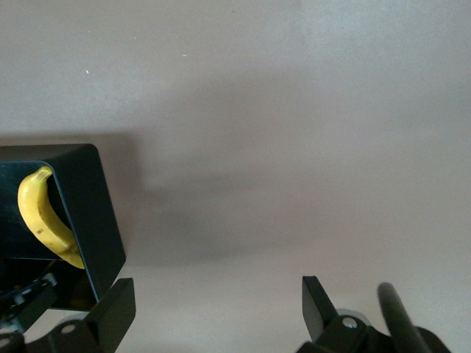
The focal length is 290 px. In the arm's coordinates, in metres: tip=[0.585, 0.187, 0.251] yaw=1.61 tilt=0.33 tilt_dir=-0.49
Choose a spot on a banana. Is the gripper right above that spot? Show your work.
Banana: pixel (41, 220)
Where the gripper would land: (257, 152)
Offset right in the image ~ -0.317 m
Offset up in the image ~ -0.103 m
Image right, in the arm's axes = (cos(yaw), sin(yaw)) = (cos(1.61), sin(1.61)) = (-0.039, 0.999)
Image up, in the arm's axes = (-sin(yaw), cos(yaw)) = (-0.999, -0.039)
Move = offset right * image right + offset up * image up = -0.317 * (-0.039, 0.999) + (-0.103) * (-0.999, -0.039) = (0.115, -0.313) m
Target = tip + move = (0.585, 0.187) + (0.115, -0.313) = (0.700, -0.126) m
Length of the move = sqrt(0.115**2 + (-0.313)**2) = 0.333 m
Lined up (within 0.02 m)? 0.333 >= 0.02, so no
